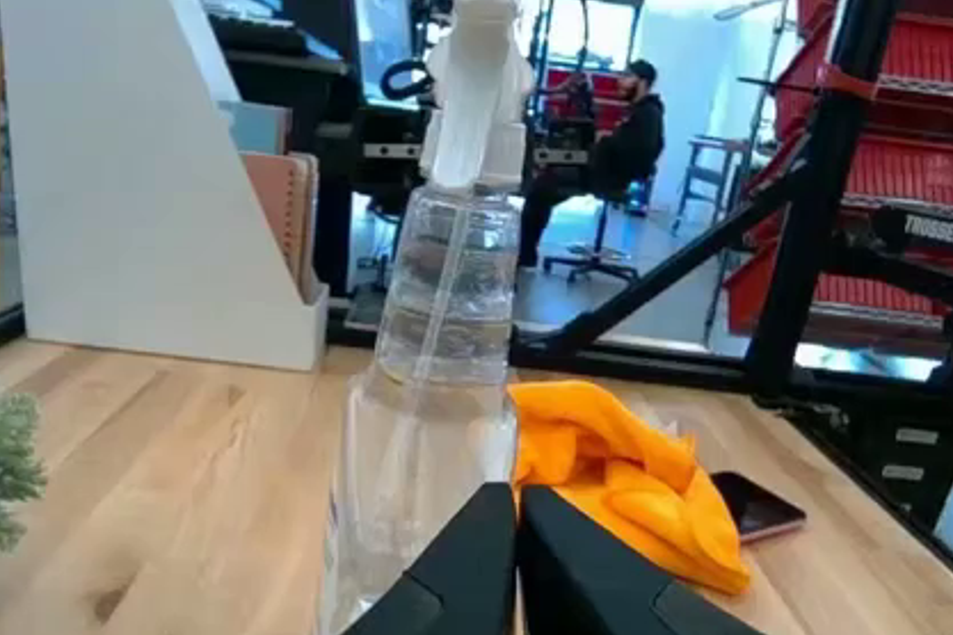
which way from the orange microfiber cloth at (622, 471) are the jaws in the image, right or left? left
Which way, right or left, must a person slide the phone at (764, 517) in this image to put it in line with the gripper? left
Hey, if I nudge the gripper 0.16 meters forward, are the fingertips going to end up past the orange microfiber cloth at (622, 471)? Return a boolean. False
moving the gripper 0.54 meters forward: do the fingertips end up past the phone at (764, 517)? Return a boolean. True
